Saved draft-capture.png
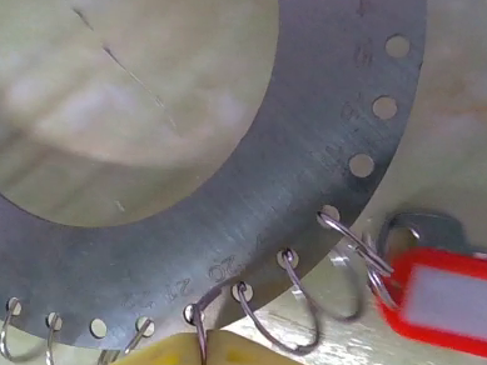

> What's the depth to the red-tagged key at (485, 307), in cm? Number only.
11.9
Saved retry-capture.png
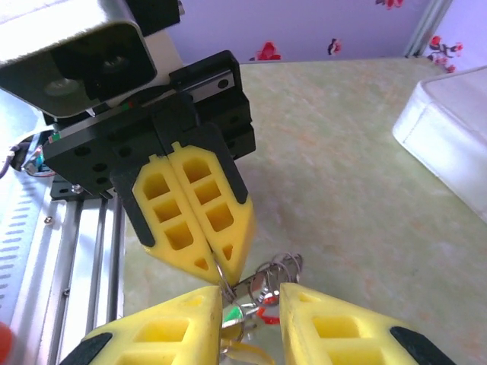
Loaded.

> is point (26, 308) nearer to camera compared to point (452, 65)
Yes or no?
yes
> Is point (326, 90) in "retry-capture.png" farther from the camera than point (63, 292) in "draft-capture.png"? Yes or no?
yes
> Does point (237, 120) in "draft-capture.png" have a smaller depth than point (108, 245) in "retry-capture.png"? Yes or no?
yes
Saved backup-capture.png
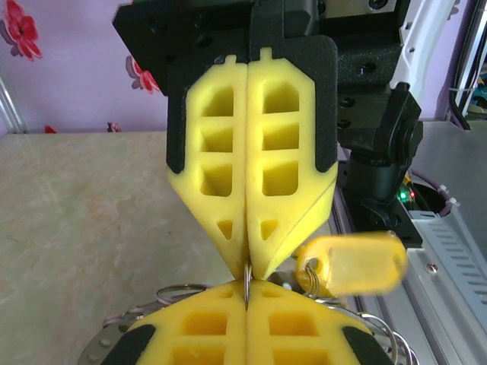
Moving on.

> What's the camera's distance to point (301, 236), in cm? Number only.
9.2
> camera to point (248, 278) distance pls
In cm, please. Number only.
8.5
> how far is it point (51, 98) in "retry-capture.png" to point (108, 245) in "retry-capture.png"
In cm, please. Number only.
29.0
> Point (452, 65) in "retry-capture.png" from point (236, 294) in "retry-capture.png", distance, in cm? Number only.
83.2
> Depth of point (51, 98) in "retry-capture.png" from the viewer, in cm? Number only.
9.2
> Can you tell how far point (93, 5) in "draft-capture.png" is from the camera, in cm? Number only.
12.1
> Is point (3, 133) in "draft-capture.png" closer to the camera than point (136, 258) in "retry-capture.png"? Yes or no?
yes
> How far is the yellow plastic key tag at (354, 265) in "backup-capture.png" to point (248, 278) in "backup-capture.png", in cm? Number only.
5.0
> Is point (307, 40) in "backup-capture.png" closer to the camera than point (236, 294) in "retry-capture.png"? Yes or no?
yes
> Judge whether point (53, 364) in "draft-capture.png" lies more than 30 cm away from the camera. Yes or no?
no
